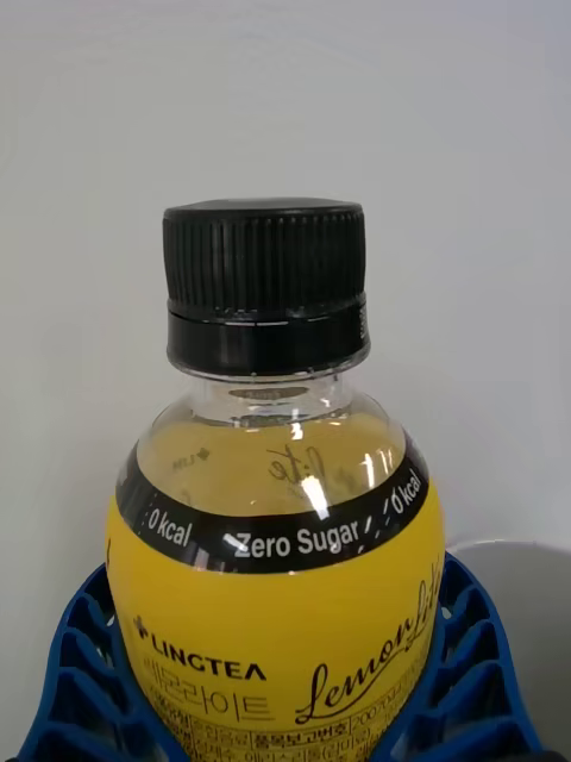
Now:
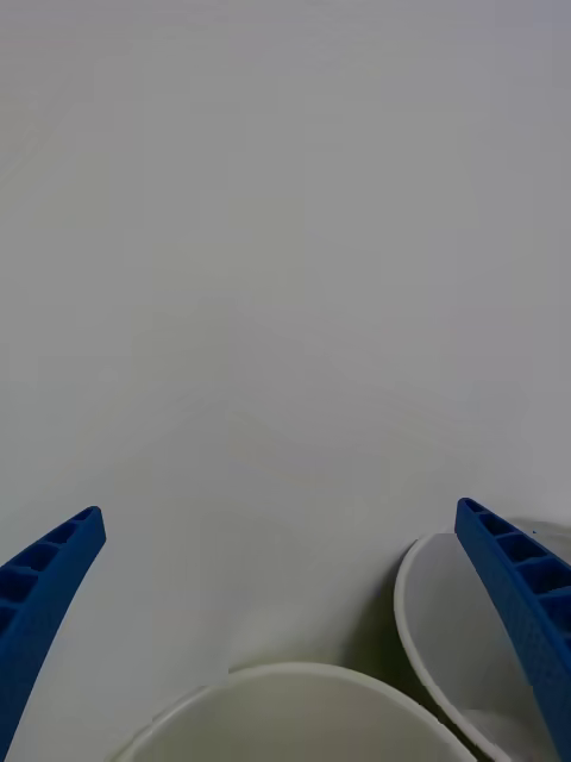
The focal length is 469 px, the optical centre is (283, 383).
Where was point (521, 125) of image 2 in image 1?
[502, 135]
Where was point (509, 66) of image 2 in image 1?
[486, 72]
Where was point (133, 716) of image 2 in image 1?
out of view
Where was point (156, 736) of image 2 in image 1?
out of view
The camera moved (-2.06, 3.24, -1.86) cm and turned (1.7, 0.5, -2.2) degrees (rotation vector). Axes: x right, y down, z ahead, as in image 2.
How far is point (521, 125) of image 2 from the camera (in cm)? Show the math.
Match in image 1: (502, 135)
Lens distortion: small
Without the rotation = (502, 135) rotated by (-1.7, -0.5, 2.2) degrees = (503, 162)
Parallax in y = 162 − 125 = 37 px
Pixels from centre = 162 − 383 = -221 px
Depth = (focal length × move down − pixels from centre × move ahead) ÷ parallax = (469 × 3.24 − (-221) × (-1.86)) ÷ 37 = (1519.56 − 411.06) ÷ 37 = 1108.5 ÷ 37 = 30.0 cm
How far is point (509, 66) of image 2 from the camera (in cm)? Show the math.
Match in image 1: (486, 72)
Lens distortion: small
Without the rotation = (486, 72) rotated by (-1.7, -0.5, 2.2) degrees = (489, 100)
Parallax in y = 100 − 66 = 34 px
Pixels from centre = 100 − 383 = -283 px
Depth = (focal length × move down − pixels from centre × move ahead) ÷ parallax = (469 × 3.24 − (-283) × (-1.86)) ÷ 34 = (1519.56 − 526.38) ÷ 34 = 993.18 ÷ 34 = 29.2 cm
